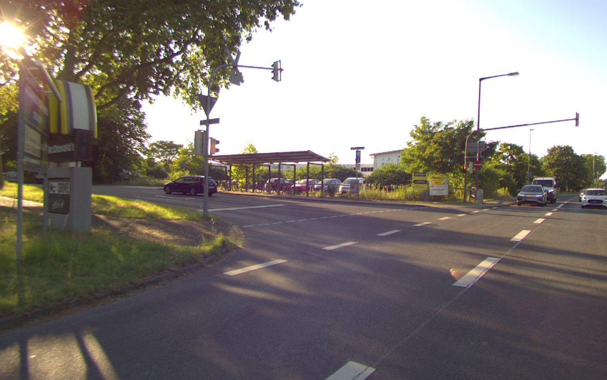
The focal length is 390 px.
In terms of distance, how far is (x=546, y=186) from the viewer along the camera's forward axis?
36.7 metres

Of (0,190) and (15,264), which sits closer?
(15,264)

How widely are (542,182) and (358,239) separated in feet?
115

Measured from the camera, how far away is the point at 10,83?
26450 millimetres

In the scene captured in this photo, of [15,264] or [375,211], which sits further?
[375,211]

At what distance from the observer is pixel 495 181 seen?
142 feet

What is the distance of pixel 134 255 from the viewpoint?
6655 mm

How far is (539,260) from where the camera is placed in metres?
7.72

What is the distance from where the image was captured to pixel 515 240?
33.8 feet

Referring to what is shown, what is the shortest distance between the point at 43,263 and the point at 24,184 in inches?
45.8

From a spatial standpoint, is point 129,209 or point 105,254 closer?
point 105,254

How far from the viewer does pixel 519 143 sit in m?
61.8

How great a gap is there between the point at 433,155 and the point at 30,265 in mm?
31239

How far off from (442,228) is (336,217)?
4329mm

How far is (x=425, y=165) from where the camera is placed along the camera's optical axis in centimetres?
3230

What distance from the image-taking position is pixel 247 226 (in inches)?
500

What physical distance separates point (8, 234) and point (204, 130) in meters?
7.33

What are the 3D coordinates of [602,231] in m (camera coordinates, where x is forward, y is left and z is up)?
(12.12, -9.36, -1.25)

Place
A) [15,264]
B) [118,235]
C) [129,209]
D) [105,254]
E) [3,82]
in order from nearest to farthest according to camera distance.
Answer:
[15,264] → [105,254] → [118,235] → [129,209] → [3,82]

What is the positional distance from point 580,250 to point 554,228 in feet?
15.2

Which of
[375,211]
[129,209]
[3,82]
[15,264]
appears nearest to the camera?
[15,264]

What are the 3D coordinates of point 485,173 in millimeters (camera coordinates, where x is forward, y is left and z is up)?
(39569, -18608, 1603)

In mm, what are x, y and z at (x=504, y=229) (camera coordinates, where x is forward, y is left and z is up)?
(12288, -6367, -1210)
